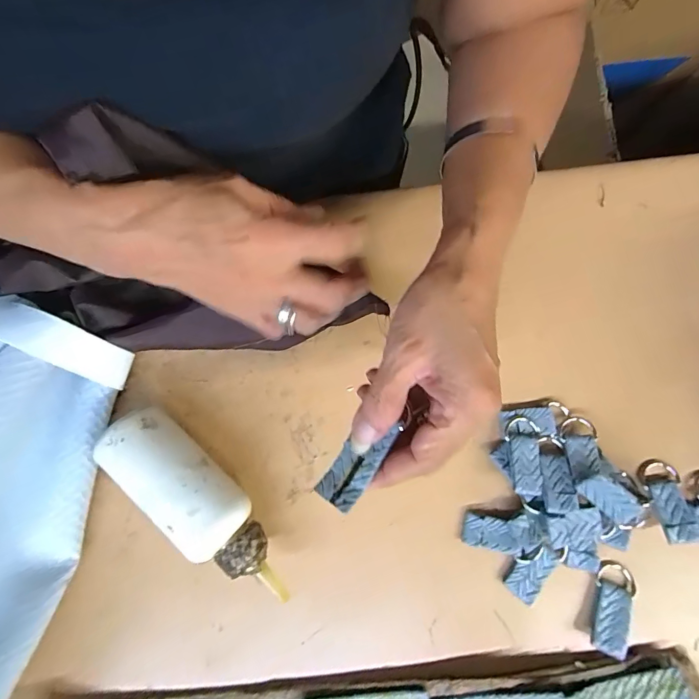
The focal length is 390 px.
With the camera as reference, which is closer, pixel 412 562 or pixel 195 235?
pixel 195 235

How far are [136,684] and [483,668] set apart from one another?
21.3 centimetres

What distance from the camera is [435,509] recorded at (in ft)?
0.884

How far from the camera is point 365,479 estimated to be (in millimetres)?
184

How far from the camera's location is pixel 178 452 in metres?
0.248

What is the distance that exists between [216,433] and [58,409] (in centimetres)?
9.7

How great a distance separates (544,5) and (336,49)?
0.403ft

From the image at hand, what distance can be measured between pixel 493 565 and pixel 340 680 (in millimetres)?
118

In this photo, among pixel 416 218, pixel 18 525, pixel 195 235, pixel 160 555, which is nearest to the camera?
pixel 195 235

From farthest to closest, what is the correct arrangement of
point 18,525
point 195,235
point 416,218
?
point 416,218
point 18,525
point 195,235

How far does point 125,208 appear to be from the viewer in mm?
180

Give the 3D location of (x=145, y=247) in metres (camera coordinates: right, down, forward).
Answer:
(-0.095, -0.049, 0.185)

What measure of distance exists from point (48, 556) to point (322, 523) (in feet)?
0.544

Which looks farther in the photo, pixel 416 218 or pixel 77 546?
pixel 416 218

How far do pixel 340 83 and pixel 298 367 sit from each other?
0.181 meters

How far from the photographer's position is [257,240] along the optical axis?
0.599 ft

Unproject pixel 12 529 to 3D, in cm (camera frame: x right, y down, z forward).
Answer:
(-19.6, 10.4, 24.3)

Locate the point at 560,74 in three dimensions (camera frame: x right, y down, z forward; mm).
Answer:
(121, -158, 209)

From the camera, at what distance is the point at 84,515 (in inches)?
10.55

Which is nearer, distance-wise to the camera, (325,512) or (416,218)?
(325,512)

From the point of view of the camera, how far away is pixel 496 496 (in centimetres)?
26.8

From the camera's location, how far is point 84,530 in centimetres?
27.0

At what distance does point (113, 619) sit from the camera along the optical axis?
0.267 m
